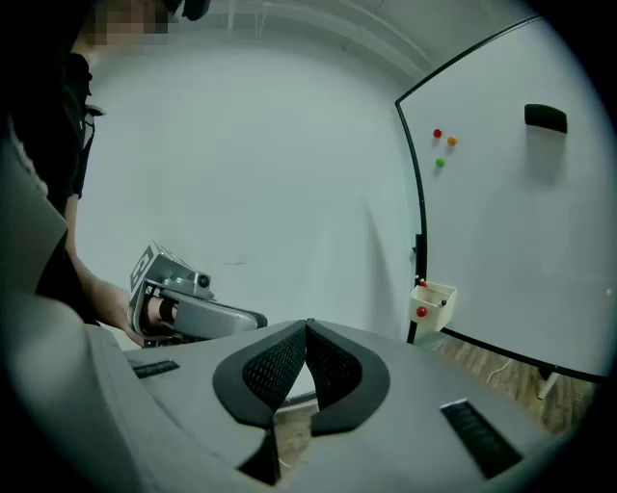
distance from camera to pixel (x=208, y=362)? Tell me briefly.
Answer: About 4.4 centimeters from the camera.
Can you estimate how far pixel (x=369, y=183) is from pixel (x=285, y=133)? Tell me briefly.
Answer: ~58.6 centimeters
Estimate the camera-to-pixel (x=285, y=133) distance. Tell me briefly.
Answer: Pixel (x=285, y=133) sits about 66.4 centimeters away.
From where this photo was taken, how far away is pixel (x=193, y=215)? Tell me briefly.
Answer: That's 52.8 centimeters.
